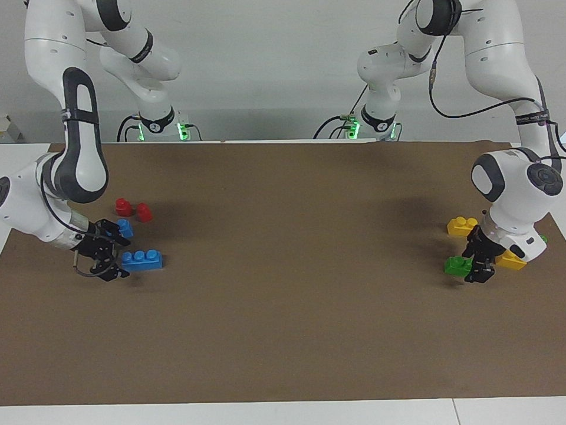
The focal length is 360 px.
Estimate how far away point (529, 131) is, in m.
0.80
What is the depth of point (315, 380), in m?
0.81
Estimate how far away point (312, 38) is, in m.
1.60
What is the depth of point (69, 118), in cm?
68.0
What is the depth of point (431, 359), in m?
0.84
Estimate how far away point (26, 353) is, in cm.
83.2
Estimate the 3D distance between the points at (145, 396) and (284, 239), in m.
0.51
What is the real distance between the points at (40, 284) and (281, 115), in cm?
139.4
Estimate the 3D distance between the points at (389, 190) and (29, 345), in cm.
104.6
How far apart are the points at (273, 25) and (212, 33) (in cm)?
26.6
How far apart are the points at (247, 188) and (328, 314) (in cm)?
45.9
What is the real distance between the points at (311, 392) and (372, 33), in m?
1.47
